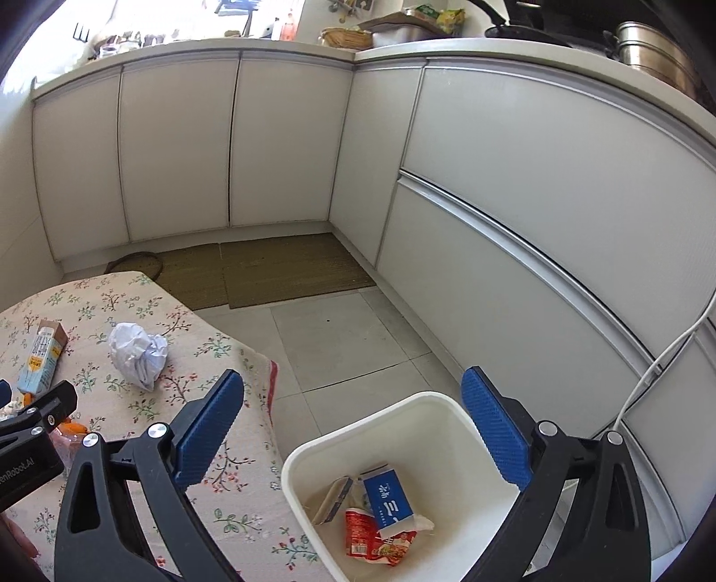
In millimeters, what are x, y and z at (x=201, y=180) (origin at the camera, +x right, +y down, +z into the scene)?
(-507, -387, 764)

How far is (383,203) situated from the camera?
0.752 meters

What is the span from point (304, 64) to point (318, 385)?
38.00 inches

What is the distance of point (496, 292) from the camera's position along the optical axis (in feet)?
1.547

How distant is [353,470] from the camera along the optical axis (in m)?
0.370

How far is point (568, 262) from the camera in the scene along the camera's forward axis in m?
0.330

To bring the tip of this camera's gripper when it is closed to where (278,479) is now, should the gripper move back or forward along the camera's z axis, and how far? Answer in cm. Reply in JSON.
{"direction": "forward", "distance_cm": 7.9}

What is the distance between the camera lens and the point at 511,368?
456mm

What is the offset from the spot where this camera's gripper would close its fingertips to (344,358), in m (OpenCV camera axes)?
(-0.021, 0.117, 0.541)

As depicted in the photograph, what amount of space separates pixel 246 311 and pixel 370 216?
46.2 centimetres

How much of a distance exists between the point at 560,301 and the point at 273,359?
607 millimetres

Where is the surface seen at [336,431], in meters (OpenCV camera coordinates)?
(-0.016, 0.137, 0.256)

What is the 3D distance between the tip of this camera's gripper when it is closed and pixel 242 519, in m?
0.186

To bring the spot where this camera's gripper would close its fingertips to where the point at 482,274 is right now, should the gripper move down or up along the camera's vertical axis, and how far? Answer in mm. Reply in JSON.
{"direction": "up", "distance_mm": 79}

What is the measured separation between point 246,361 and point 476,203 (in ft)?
1.592

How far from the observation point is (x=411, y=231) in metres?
0.670

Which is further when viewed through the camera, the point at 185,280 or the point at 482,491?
the point at 185,280

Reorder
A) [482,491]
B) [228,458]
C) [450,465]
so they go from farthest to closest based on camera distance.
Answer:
[450,465], [482,491], [228,458]

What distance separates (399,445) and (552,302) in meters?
0.332

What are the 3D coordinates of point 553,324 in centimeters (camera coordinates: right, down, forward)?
(33.2, 4.8, 36.8)

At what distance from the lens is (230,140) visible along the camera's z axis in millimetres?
730

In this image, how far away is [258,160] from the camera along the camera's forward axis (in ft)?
2.697

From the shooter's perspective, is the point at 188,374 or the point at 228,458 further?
the point at 188,374

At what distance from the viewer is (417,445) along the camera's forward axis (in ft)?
1.163

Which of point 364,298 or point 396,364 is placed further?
point 364,298

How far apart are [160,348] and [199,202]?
2.431 feet

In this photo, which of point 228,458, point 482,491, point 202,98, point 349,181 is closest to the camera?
point 228,458
